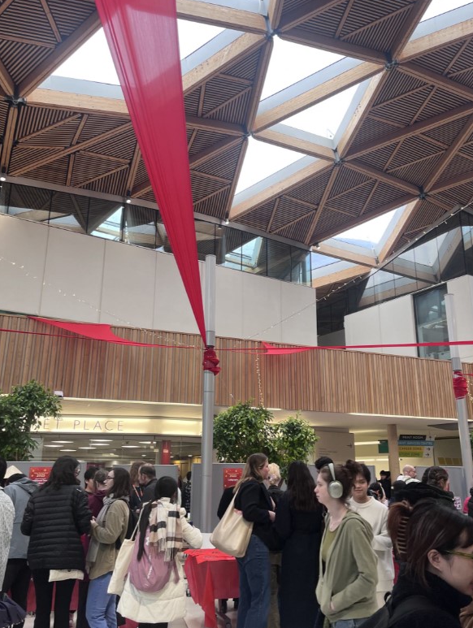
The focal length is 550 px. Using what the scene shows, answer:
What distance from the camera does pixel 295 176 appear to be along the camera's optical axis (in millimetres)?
15600

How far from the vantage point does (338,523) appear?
9.30ft

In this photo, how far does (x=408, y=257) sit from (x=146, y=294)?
936 centimetres

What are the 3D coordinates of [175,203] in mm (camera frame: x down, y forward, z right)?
(-734, 3668, -402)

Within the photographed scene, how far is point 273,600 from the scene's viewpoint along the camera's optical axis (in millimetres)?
4455

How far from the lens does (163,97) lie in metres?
2.56

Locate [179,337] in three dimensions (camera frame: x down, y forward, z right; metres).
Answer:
(0.56, 13.08, -1.35)

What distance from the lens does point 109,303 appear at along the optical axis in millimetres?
14344

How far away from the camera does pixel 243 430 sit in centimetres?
1019

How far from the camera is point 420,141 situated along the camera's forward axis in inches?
571

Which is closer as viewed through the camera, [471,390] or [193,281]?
[193,281]

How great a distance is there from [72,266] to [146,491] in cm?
1040

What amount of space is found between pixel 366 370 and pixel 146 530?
11.9m

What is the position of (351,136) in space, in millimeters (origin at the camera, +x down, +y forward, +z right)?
(-4446, 13802, 2887)

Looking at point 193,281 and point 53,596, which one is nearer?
point 53,596

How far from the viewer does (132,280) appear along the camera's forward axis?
582 inches

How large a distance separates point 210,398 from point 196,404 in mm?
3978

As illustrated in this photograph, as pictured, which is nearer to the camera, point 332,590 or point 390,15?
point 332,590

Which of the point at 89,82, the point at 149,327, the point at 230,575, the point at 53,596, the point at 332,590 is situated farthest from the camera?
the point at 149,327

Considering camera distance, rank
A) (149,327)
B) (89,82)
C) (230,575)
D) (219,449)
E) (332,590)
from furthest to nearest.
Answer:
(149,327), (89,82), (219,449), (230,575), (332,590)

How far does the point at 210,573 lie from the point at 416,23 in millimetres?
10452

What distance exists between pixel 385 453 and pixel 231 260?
9230 millimetres

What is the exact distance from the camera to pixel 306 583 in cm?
335
